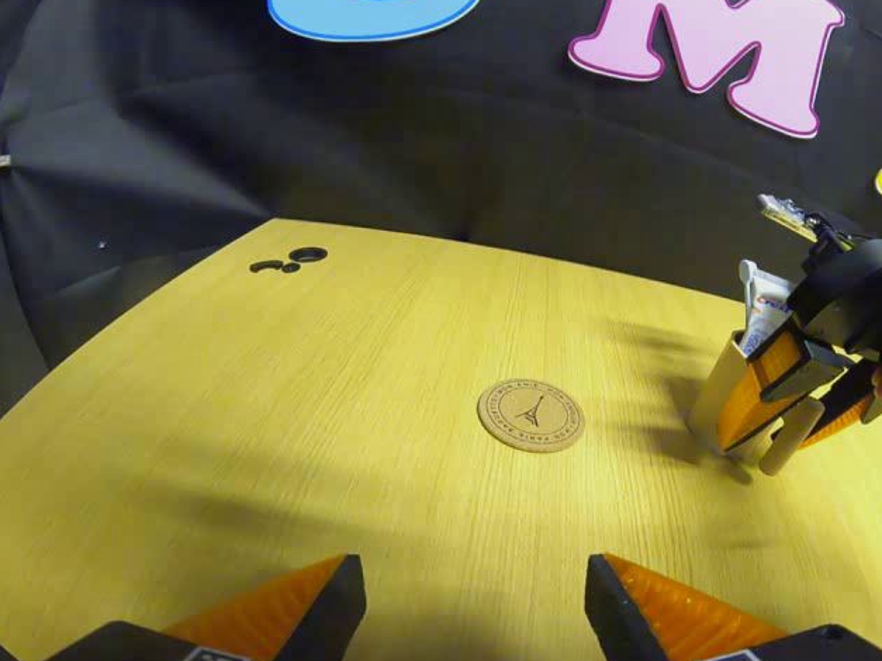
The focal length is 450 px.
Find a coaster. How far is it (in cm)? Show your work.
Position in the image: (531, 414)
Endpoints: (477, 402), (582, 428)
Span in pixels = sqrt((582 - 477)^2 + (428 - 402)^2) = 108 px
Physical span: about 9.2 cm
Depth = focal length * physical span / span in pixels = 450 * 9.2 / 108 = 38.3 cm
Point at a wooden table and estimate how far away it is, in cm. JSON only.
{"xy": [287, 440], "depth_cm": 30.7}
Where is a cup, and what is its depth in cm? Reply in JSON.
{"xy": [718, 390], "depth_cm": 35.7}
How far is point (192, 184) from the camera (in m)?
0.52
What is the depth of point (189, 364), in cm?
35.0
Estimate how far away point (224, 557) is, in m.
0.22
